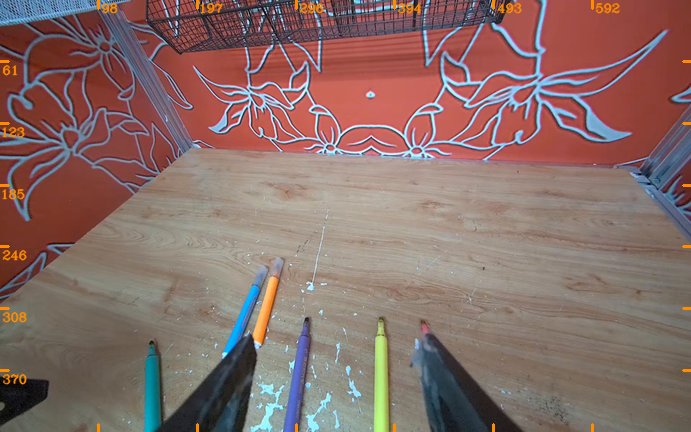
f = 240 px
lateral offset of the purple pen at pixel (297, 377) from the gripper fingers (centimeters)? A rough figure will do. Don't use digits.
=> Left by five centimetres.
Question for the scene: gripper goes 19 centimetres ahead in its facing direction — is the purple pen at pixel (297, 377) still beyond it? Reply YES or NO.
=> NO.
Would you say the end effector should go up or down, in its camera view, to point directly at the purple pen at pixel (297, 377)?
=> Down.
